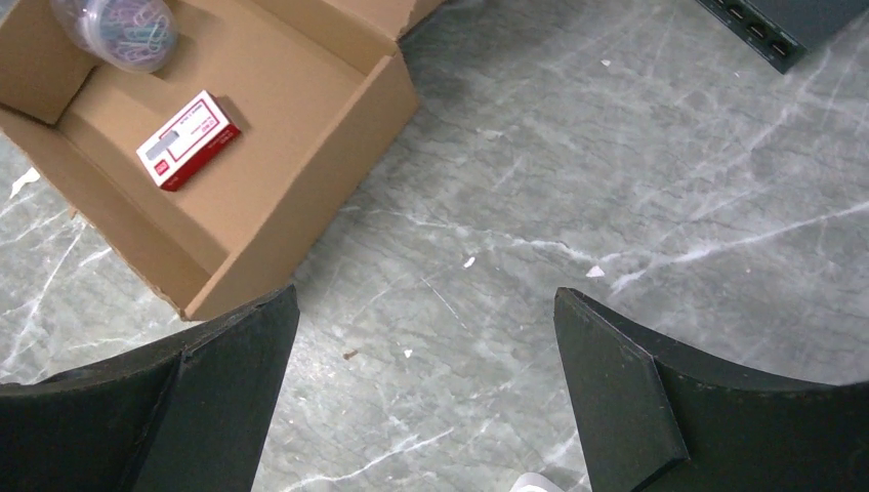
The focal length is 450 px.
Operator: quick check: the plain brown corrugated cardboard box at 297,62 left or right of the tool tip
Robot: left
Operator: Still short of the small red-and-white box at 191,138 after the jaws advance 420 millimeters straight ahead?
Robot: no
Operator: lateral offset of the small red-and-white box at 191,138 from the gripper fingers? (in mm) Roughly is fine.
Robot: left: 173 millimeters
